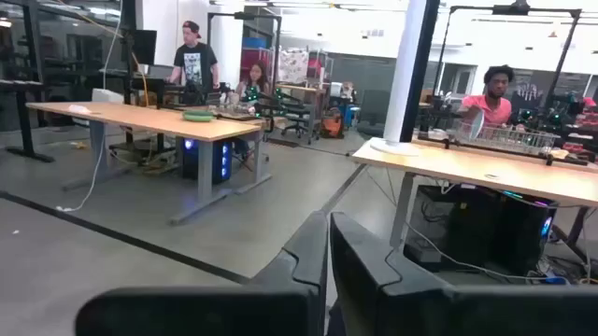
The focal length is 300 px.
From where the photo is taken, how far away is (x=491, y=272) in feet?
6.36

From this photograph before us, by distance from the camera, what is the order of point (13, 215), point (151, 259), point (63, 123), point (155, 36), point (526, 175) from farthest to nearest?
point (63, 123) > point (155, 36) > point (13, 215) > point (151, 259) > point (526, 175)

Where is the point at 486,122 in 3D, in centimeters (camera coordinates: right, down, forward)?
(143.2, -37.4, 232.9)

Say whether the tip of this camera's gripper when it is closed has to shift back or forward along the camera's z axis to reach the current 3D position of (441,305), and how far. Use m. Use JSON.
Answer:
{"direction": "back", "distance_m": 0.071}

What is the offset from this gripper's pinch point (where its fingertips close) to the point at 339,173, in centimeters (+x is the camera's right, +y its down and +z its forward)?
(47.9, 1.0, 380.1)

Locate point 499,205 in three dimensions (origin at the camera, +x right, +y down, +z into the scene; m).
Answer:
(1.211, 0.214, 1.838)

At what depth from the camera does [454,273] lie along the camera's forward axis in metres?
1.95

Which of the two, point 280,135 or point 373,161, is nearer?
point 373,161

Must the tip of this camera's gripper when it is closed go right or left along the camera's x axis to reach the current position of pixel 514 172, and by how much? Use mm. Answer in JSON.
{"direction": "right", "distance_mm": 1078}

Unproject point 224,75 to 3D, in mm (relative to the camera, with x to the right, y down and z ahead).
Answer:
(-1111, -1385, 4364)

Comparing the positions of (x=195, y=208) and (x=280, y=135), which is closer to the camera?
(x=195, y=208)

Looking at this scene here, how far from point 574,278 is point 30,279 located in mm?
3236

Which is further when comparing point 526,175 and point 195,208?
point 195,208

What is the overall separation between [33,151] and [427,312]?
14.570 feet

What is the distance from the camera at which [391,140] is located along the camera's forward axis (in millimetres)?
1799

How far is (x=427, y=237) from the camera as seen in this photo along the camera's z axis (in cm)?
198.7

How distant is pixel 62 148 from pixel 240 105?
2.55 meters

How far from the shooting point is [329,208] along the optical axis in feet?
9.29

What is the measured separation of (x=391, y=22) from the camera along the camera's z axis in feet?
14.59

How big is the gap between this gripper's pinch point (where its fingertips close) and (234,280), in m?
1.78

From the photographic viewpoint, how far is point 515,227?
6.586 feet

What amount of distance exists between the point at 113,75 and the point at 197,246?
2509 millimetres

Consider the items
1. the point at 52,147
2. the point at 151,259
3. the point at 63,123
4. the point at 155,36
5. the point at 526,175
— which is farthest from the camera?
the point at 63,123

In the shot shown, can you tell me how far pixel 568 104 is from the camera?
7.789 feet

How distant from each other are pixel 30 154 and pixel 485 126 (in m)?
4.52

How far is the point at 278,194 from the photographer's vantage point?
3.05m

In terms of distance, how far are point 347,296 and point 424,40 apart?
5.949 ft
